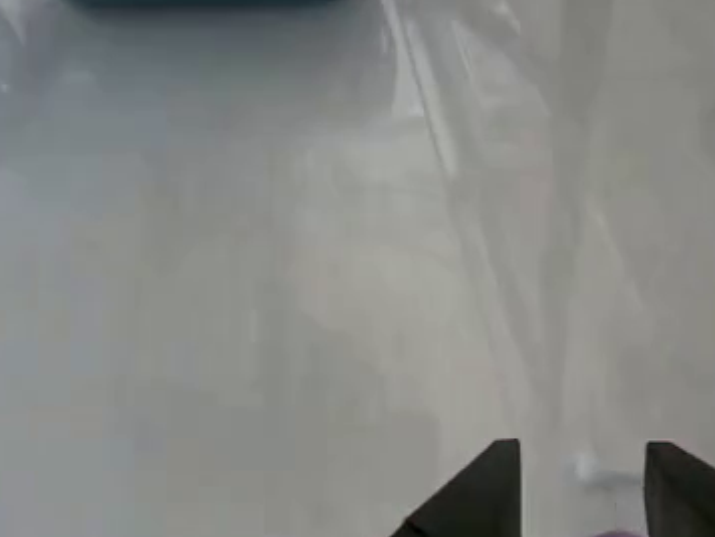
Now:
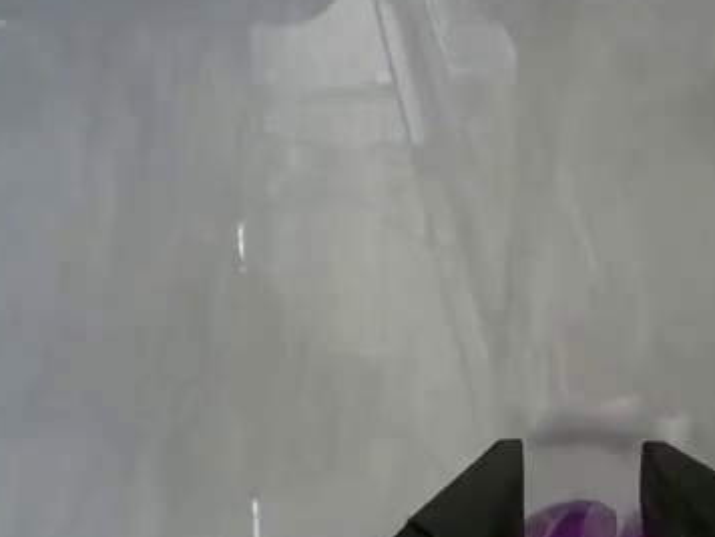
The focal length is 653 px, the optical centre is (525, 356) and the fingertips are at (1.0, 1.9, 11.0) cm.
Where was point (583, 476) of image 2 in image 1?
[621, 511]
